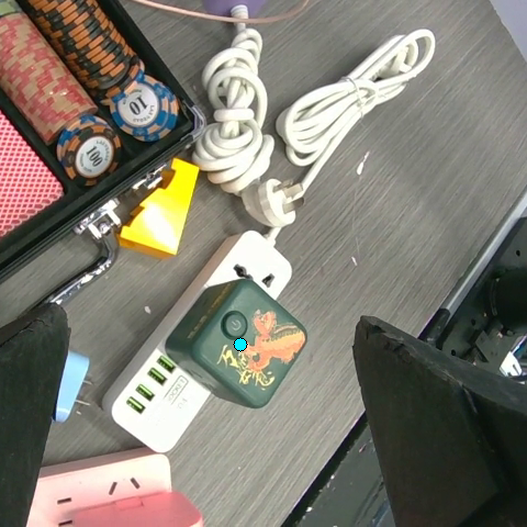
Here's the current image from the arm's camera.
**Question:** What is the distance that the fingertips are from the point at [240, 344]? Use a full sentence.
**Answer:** The point at [240, 344] is located 11.3 cm from the end effector's fingertips.

